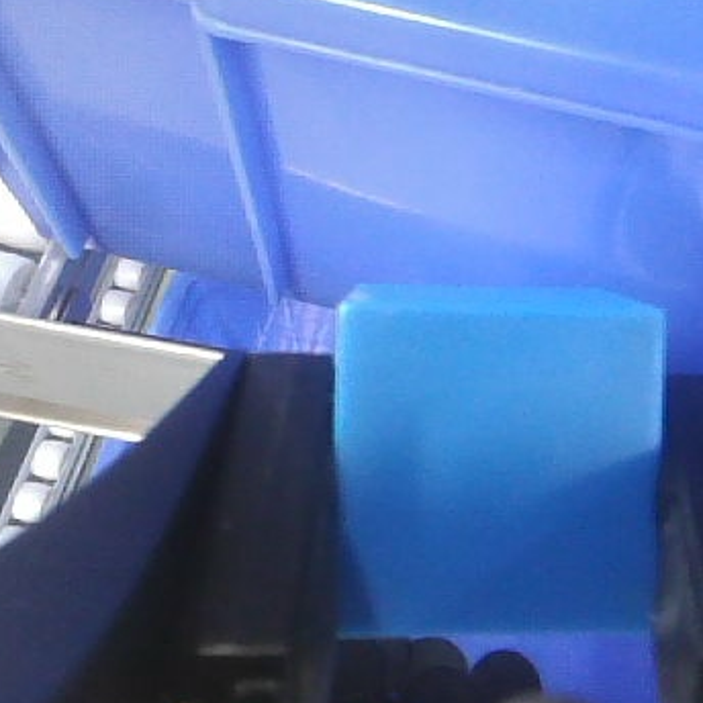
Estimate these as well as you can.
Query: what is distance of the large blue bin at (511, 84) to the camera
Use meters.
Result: 0.182 m
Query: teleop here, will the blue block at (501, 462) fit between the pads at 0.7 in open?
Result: no
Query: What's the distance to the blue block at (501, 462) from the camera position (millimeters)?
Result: 101 mm
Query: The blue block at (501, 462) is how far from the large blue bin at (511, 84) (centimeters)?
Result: 9.4 cm
